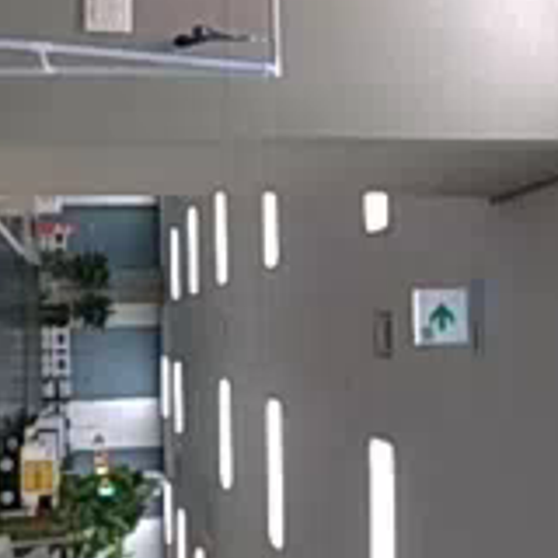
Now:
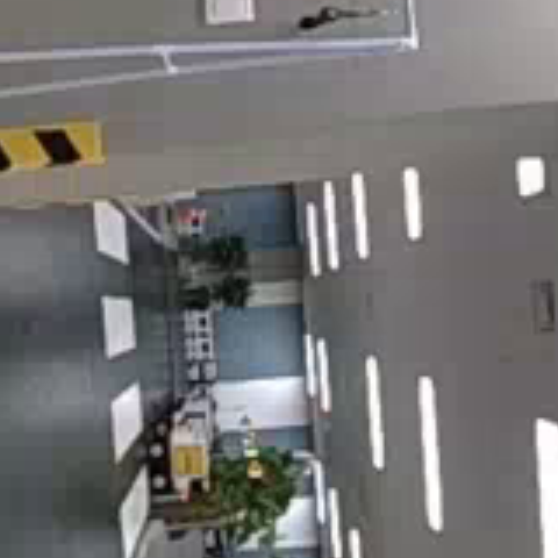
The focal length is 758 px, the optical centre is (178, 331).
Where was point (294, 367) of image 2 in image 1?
[150, 389]
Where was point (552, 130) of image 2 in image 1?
[394, 167]
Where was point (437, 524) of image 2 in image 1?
[278, 542]
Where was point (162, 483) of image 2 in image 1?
[10, 498]
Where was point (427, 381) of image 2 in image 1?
[275, 402]
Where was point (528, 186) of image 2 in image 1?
[374, 222]
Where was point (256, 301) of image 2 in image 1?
[115, 321]
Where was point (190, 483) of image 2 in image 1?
[38, 499]
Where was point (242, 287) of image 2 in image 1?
[102, 307]
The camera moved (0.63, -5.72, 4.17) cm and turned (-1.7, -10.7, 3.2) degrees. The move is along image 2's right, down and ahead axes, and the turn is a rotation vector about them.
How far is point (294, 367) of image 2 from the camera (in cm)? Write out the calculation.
Match in image 1: (150, 389)
Lens distortion: small
Without the rotation = (150, 389) rotated by (1.7, 10.7, -3.2) degrees = (295, 364)
Disparity in y = 364 − 367 = -3 px, too small to triangulate
Estimated depth ≈ 1269.8 cm
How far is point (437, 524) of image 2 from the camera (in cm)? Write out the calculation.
Match in image 1: (278, 542)
Lens distortion: small
Without the rotation = (278, 542) rotated by (1.7, 10.7, -3.2) degrees = (438, 517)
Disparity in y = 517 − 524 = -7 px, too small to triangulate
Estimated depth ≈ 625.1 cm
